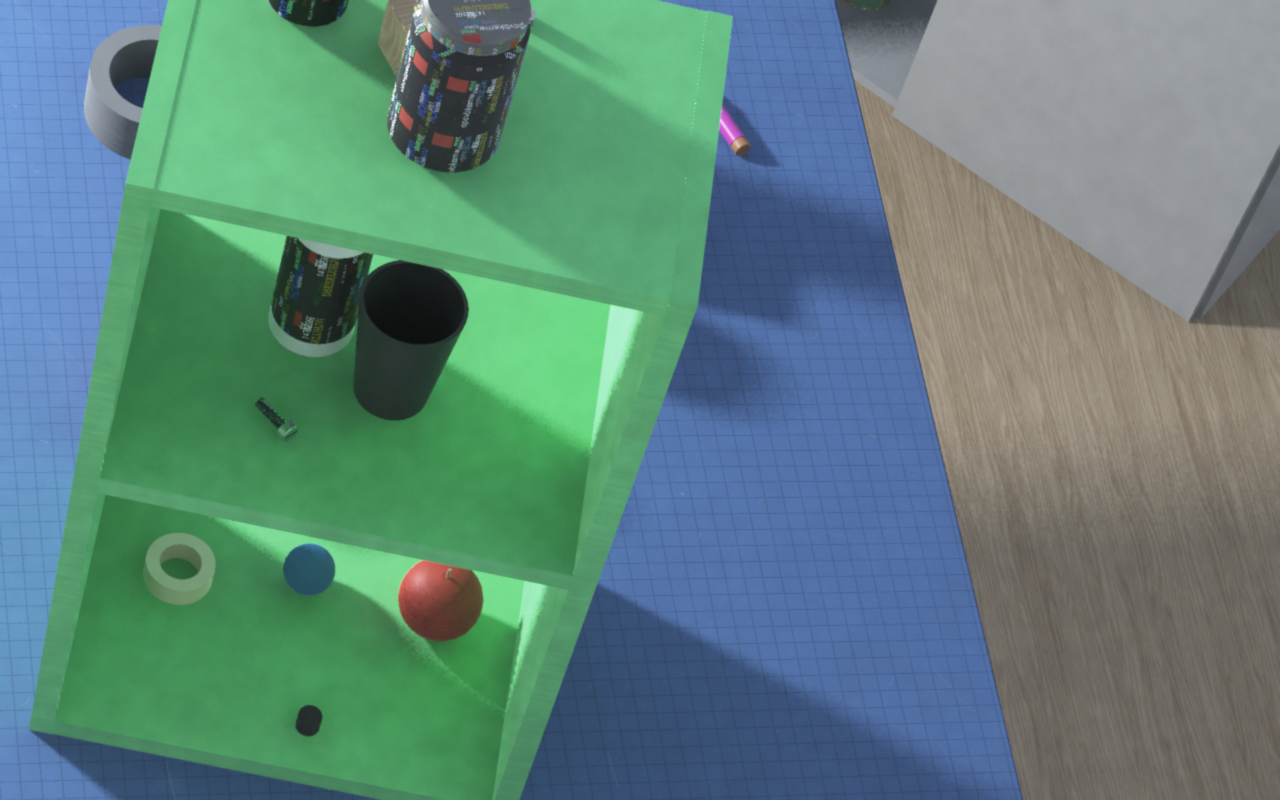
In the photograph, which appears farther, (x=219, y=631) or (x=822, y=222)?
(x=822, y=222)

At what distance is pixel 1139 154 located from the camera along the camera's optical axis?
4.698 metres

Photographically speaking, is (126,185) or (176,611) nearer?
(126,185)

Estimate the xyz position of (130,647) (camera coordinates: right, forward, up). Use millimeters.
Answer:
(-380, 3156, -185)

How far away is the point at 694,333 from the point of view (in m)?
3.467

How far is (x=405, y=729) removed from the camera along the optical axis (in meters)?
3.164

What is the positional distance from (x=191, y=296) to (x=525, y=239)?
1.310 feet

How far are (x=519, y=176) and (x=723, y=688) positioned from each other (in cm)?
70.7

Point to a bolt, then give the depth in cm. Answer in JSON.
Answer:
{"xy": [278, 421], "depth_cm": 290.4}

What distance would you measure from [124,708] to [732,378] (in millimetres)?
611

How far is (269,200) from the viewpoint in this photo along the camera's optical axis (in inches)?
103.33

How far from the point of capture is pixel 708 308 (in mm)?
3486

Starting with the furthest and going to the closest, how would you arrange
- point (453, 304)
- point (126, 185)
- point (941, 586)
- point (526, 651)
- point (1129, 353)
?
point (1129, 353), point (941, 586), point (526, 651), point (453, 304), point (126, 185)

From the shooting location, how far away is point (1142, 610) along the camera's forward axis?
4.560m

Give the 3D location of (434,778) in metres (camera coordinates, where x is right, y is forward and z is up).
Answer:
(-0.153, 3.144, -0.282)

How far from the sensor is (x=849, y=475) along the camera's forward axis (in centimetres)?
341.4

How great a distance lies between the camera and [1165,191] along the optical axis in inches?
185.36

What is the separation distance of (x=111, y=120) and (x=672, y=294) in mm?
914
